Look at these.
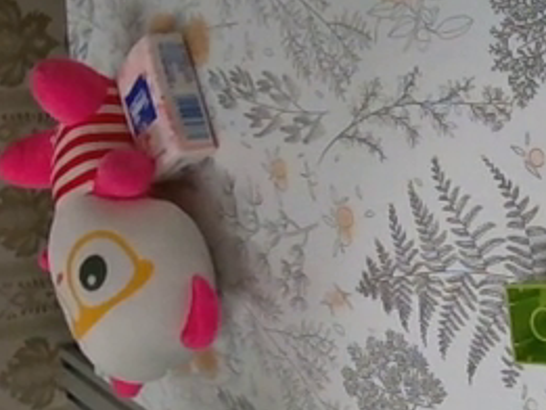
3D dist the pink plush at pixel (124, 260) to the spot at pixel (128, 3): 18.9 cm
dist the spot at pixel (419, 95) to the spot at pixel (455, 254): 7.2 cm
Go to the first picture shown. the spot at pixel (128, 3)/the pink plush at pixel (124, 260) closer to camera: the pink plush at pixel (124, 260)
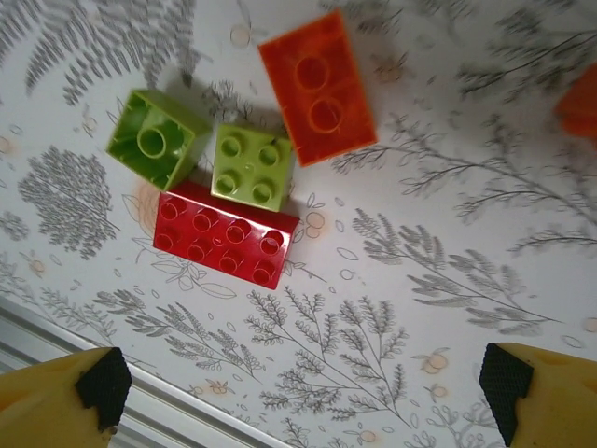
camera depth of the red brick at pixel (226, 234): 16.2 cm
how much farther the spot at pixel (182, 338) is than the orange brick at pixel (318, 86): 8.2 cm
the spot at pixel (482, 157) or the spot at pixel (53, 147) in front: the spot at pixel (482, 157)
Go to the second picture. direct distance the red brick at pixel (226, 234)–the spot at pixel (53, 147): 10.9 cm
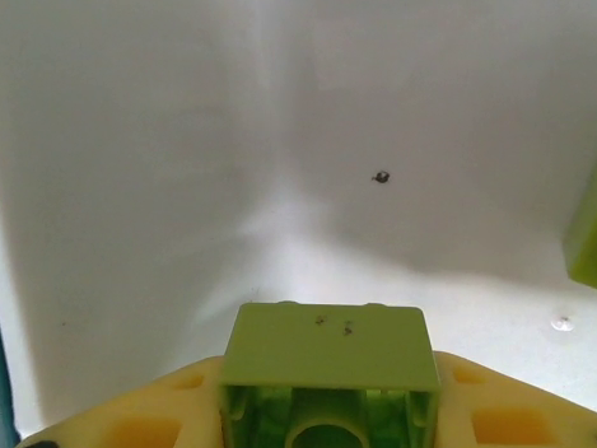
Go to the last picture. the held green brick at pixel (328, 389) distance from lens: 7.7 cm
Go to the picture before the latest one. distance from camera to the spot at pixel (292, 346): 20.5 cm
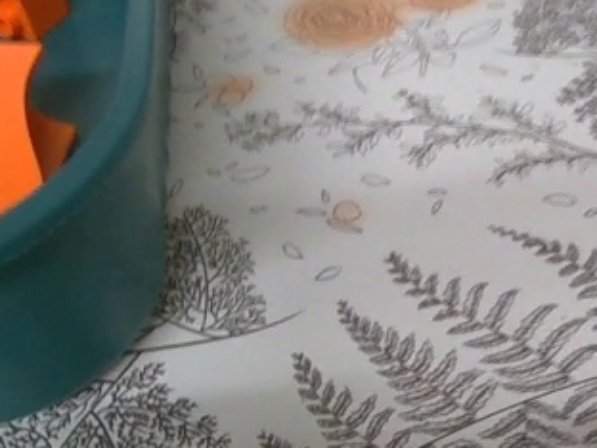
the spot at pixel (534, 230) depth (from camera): 19.4 cm
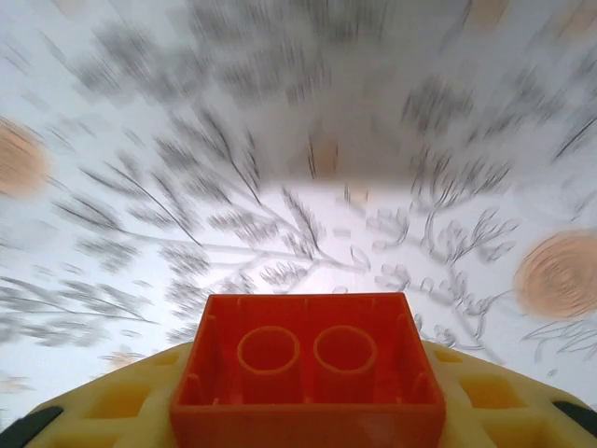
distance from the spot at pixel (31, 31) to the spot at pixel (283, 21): 8.4 cm
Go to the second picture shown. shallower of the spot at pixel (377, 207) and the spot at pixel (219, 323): the spot at pixel (377, 207)
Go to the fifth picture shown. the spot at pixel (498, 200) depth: 13.2 cm
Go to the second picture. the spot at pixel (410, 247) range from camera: 17.3 cm
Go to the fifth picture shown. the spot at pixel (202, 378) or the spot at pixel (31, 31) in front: the spot at pixel (202, 378)
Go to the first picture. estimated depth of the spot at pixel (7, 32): 70.5 cm
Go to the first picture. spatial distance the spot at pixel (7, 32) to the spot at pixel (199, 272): 32.6 cm
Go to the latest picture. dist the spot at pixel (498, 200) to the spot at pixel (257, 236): 9.1 cm
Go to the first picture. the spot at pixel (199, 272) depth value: 48.2 cm
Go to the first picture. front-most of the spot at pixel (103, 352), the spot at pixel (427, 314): the spot at pixel (427, 314)
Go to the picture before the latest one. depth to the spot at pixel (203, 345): 18.1 cm
